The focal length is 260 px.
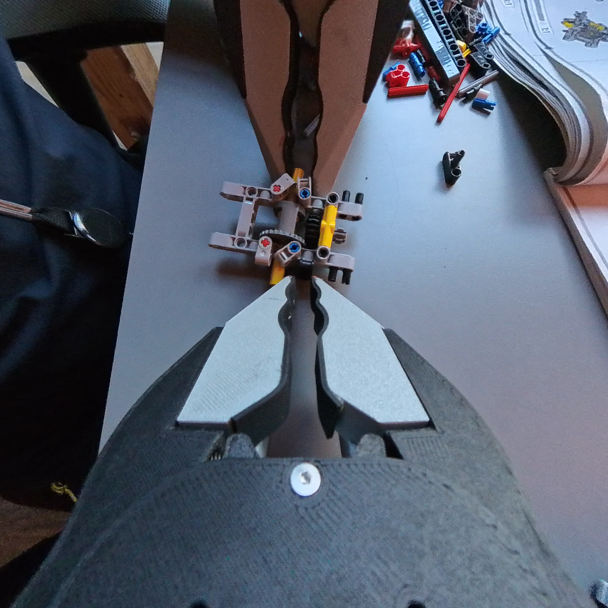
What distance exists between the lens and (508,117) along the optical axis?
0.636 feet

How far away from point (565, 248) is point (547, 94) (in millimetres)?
105

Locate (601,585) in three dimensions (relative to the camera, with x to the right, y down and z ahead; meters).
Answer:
(0.132, 0.125, 0.113)

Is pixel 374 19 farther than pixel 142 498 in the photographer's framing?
Yes

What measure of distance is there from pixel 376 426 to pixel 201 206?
17.6 cm

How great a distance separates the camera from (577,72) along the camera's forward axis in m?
0.17

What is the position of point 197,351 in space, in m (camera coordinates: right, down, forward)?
(-0.035, 0.016, 0.085)

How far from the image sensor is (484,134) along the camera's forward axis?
19.0cm

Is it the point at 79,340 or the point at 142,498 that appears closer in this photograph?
the point at 142,498

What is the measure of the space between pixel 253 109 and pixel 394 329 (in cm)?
14.7

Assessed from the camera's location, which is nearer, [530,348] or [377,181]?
[530,348]

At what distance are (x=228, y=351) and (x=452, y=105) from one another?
9.80 inches

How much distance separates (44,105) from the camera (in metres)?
0.18

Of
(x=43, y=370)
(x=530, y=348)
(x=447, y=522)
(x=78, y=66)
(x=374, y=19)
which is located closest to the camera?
(x=447, y=522)

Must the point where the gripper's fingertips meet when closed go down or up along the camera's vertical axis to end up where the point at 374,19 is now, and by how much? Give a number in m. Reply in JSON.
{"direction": "up", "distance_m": 0.115}

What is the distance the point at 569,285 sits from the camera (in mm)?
156

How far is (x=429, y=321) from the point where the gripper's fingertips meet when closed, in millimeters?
80

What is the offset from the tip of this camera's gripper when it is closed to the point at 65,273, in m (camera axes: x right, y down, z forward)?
(-0.152, -0.006, 0.010)

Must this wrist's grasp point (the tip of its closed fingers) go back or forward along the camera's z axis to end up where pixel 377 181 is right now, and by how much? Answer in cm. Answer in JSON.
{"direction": "forward", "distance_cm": 2.8}

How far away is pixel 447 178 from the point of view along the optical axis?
0.18 meters

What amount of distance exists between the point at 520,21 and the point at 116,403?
1.385 feet

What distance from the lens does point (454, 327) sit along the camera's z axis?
0.15m

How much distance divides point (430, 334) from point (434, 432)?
99 mm

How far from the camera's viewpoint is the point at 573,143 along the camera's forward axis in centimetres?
15.8

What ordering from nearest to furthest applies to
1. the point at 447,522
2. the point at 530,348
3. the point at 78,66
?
the point at 447,522 < the point at 530,348 < the point at 78,66

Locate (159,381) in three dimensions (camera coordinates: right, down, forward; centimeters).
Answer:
(-4.2, 2.3, 7.4)

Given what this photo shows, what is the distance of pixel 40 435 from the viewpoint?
20.1cm
